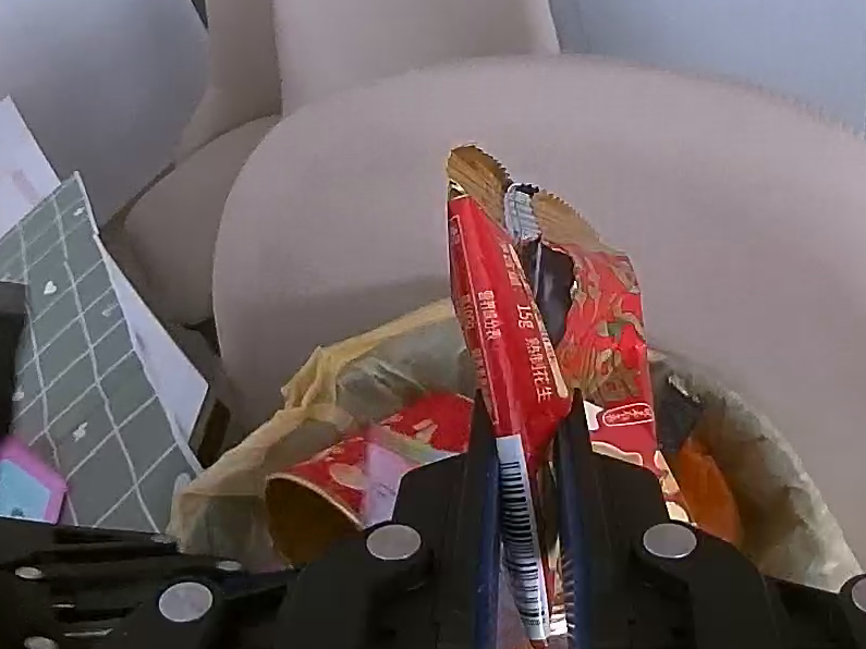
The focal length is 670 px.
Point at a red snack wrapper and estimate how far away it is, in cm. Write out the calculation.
Location: (523, 389)
Opposite edges: (485, 398), (564, 383)
Span in pixels = sqrt((564 - 485)**2 + (398 - 383)**2) = 80 px
Physical span ~ 1.3 cm
Distance from the camera = focal length * physical span / span in pixels = 670 * 1.3 / 80 = 10.9 cm
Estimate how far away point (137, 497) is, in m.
0.288
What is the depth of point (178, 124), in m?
2.167
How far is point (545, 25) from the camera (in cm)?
72.4
